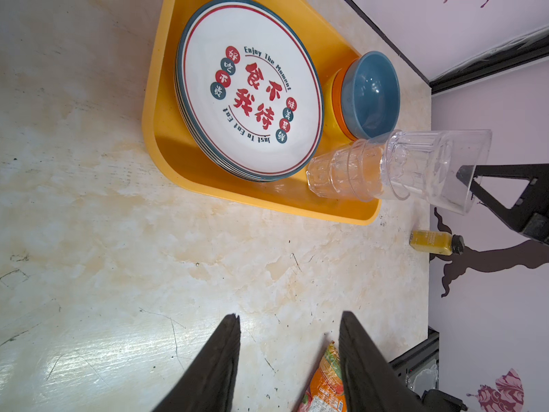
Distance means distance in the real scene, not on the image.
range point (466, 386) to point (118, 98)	0.987 meters
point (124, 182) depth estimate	0.237 meters
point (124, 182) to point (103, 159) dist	0.026 meters
